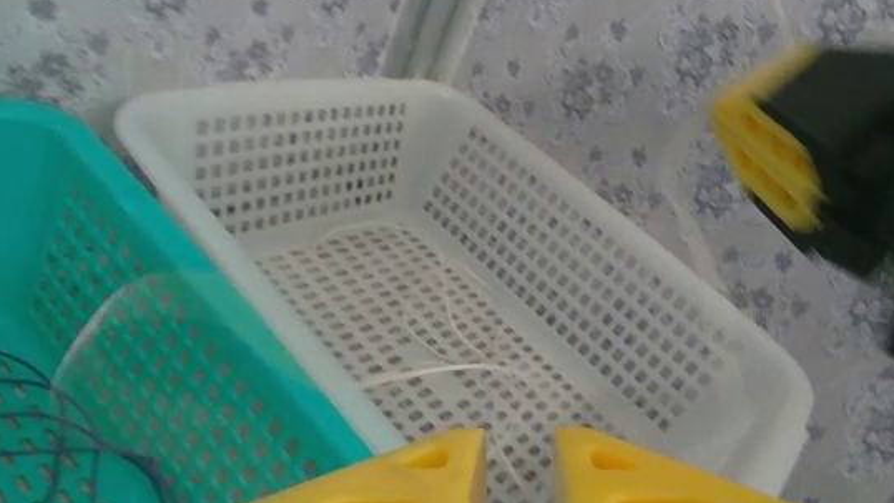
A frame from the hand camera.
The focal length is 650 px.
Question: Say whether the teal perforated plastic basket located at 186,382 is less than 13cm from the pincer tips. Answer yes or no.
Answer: No

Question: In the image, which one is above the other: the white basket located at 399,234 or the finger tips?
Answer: The white basket located at 399,234

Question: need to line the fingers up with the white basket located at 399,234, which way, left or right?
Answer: Left

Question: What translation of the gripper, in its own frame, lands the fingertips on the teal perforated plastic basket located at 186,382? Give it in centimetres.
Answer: Left by 13.7cm / down by 10.5cm / forward by 14.2cm

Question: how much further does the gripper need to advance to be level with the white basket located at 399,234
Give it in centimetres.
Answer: Around 38.0cm

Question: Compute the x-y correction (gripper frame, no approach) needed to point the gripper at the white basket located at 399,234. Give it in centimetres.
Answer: Left by 9.1cm / down by 15.7cm

